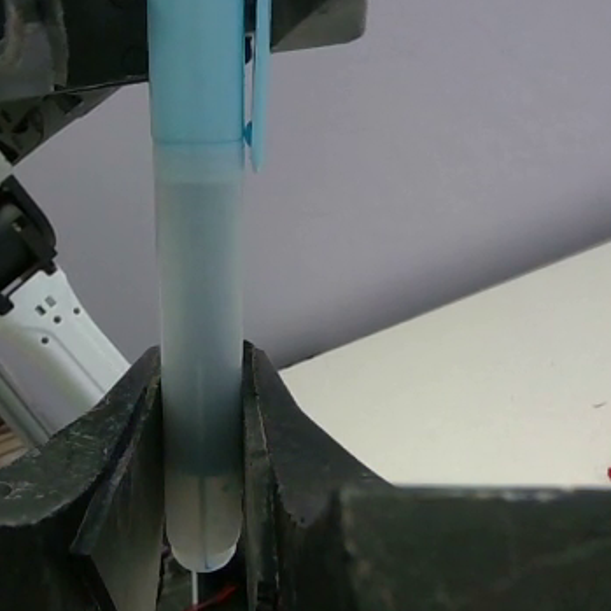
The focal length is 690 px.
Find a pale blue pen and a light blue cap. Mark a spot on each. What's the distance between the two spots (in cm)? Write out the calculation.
Pale blue pen: pixel (191, 296), depth ~ 11.3 cm
Light blue cap: pixel (196, 0), depth ~ 9.8 cm
Gap across the image ~ 4.3 cm
Depth gap = 11.3 - 9.8 = 1.5 cm
Distance = sqrt(gap across the image**2 + depth gap**2) = sqrt(4.3**2 + 1.5**2) = 4.6 cm
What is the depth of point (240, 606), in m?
0.60
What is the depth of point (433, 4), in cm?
70.0
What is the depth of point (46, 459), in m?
0.09
